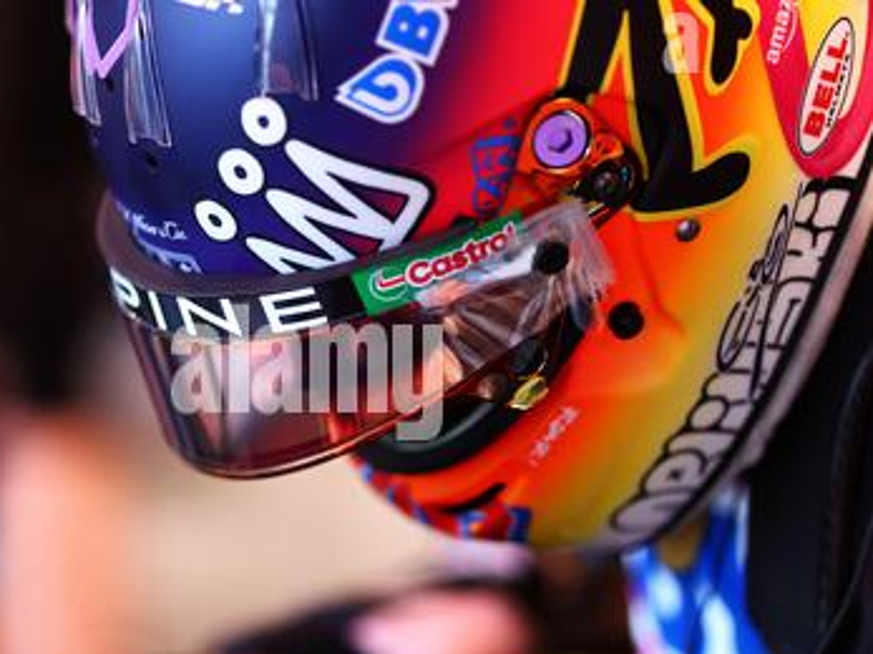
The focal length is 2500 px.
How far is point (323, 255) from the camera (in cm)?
96.7
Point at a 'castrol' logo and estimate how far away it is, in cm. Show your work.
Pixel: (444, 265)
Opposite edges: (376, 293), (514, 235)
Size in the image = √((514 - 376)² + (293 - 235)²) = 150 px
Physical size ≈ 5.8 cm
Depth = focal length × physical size / size in the image = 2500 × 5.8 / 150 = 96.7 cm
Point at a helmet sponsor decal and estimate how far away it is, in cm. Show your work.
Pixel: (745, 358)
Opposite edges: (647, 537), (844, 177)
Size in the image = √((844 - 647)² + (537 - 177)²) = 410 px
Physical size ≈ 16.9 cm
Depth = focal length × physical size / size in the image = 2500 × 16.9 / 410 = 103.0 cm
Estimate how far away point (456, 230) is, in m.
0.97
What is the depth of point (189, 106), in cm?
94.7
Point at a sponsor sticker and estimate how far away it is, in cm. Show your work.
Pixel: (431, 265)
Opposite edges: (361, 298), (519, 222)
Size in the image = √((519 - 361)² + (298 - 222)²) = 175 px
Physical size ≈ 6.8 cm
Depth = focal length × physical size / size in the image = 2500 × 6.8 / 175 = 97.1 cm
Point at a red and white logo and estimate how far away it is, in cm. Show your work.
Pixel: (828, 89)
Opposite edges: (808, 154), (846, 18)
Size in the image = √((846 - 808)² + (154 - 18)²) = 141 px
Physical size ≈ 5.6 cm
Depth = focal length × physical size / size in the image = 2500 × 5.6 / 141 = 99.3 cm
